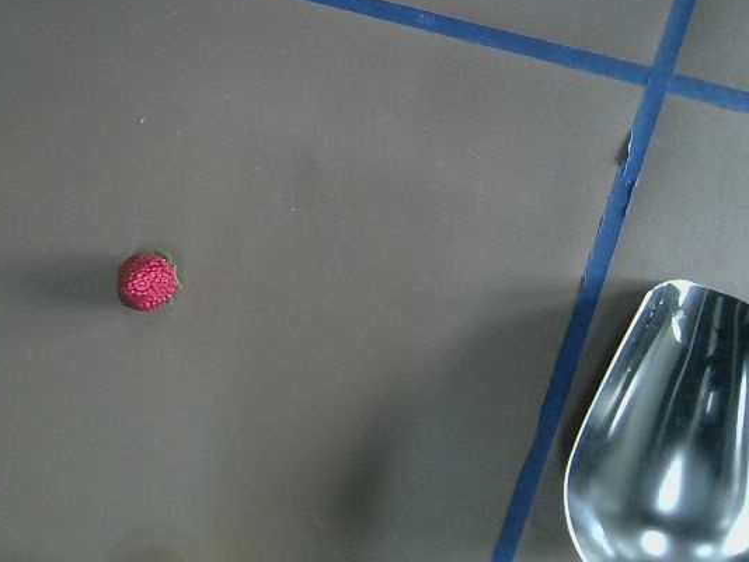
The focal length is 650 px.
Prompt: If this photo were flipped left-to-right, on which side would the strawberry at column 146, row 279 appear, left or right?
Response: Right.

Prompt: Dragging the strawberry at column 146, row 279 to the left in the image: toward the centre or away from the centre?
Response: Away from the centre.

